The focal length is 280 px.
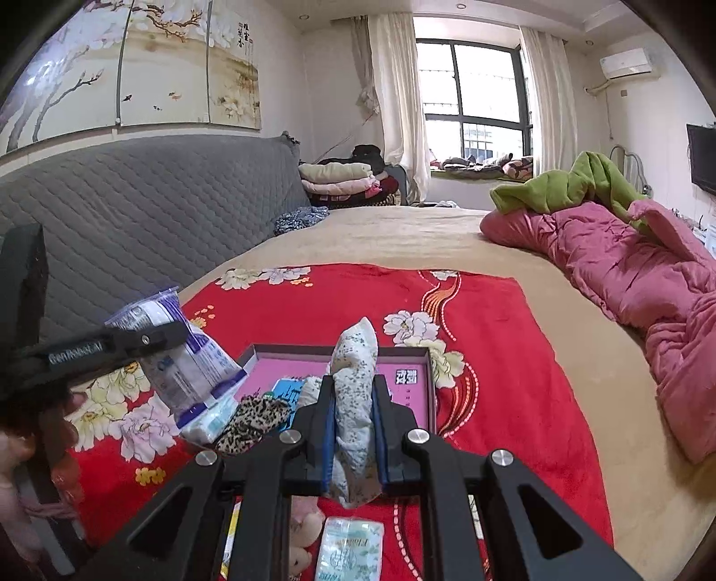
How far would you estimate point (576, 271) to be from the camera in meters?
0.59

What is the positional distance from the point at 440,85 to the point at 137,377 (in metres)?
3.82

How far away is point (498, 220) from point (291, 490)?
1086mm

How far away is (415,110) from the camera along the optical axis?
2.01 metres

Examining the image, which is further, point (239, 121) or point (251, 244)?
point (239, 121)

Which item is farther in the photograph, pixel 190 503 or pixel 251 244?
pixel 251 244

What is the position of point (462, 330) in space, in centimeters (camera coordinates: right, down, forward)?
(18.7, 3.2, 45.8)

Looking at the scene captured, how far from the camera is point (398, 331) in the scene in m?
0.48

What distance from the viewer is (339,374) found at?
0.347 ft

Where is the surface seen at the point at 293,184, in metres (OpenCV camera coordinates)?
(-0.395, -0.825, 1.597)

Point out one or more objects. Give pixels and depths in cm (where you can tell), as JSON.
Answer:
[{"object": "pink quilt", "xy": [627, 277]}, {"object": "shallow box", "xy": [428, 376]}, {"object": "floral pouch", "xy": [356, 380], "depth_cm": 10.2}, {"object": "blue patterned cloth", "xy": [298, 221], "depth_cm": 139.2}, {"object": "red blanket", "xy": [336, 295], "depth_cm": 61.2}, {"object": "bed", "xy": [381, 233], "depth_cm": 111.8}]

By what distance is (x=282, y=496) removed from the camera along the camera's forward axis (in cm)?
5.6

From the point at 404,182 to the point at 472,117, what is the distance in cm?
154.0

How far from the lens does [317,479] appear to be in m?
0.06

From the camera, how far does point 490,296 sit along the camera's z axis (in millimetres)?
547

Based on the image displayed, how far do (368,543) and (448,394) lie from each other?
0.22 meters

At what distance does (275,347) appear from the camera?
45.0 cm

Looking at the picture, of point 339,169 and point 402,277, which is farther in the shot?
point 339,169
